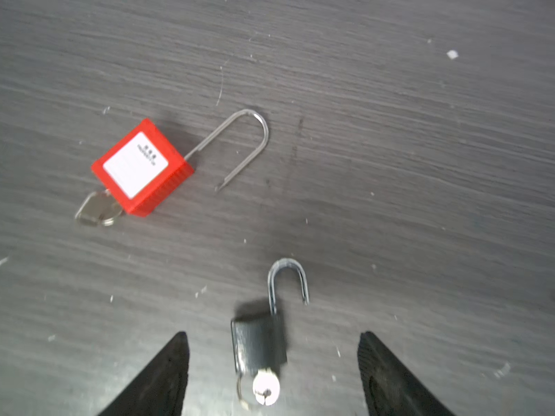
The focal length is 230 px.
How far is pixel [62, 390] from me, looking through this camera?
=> About 5.7 in from the camera.
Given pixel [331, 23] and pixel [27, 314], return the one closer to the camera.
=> Pixel [27, 314], by the look of it.
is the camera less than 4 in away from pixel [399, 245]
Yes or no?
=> no
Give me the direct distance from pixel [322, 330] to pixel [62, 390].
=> About 6.6 in, straight-line.
